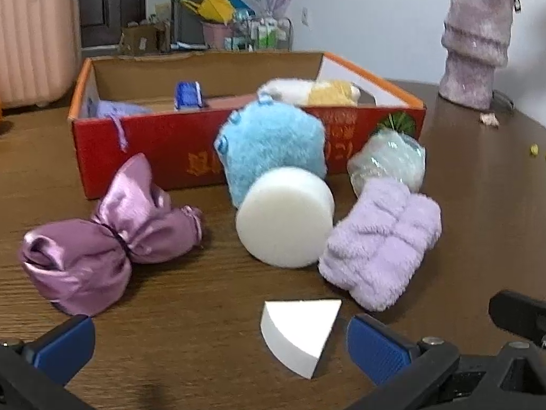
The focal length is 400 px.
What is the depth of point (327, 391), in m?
0.185
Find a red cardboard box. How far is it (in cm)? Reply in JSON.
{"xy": [175, 142], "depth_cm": 30.2}
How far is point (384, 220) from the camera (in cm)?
22.5
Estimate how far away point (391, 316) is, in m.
0.225
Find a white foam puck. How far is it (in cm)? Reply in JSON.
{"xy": [284, 216], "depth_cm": 23.6}
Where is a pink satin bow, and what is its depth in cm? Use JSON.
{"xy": [78, 266], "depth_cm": 20.5}
